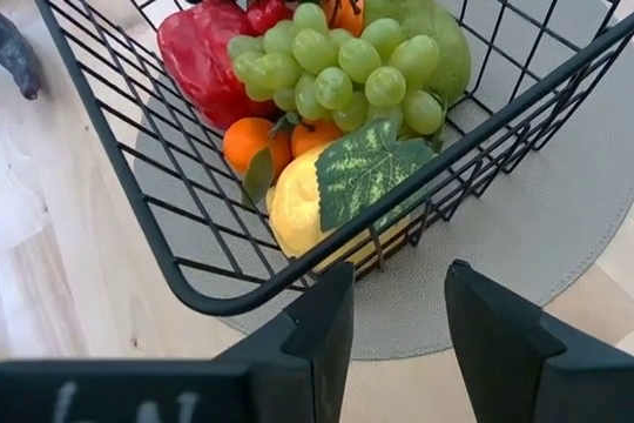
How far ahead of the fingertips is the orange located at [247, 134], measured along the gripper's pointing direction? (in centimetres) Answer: ~13.6 cm
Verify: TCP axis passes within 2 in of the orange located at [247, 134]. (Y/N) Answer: N
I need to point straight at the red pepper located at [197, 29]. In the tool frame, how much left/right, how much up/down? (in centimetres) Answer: 12.0 cm left and 7.9 cm up
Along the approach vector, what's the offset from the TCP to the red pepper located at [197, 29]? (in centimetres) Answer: ~17.0 cm
